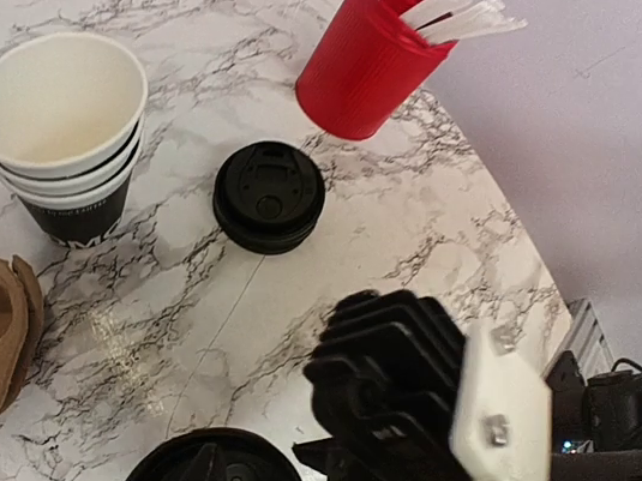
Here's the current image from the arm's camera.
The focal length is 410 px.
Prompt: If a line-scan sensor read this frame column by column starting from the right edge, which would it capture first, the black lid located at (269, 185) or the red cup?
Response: the red cup

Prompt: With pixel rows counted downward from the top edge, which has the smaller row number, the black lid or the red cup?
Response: the red cup

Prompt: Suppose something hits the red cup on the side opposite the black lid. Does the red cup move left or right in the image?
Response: left

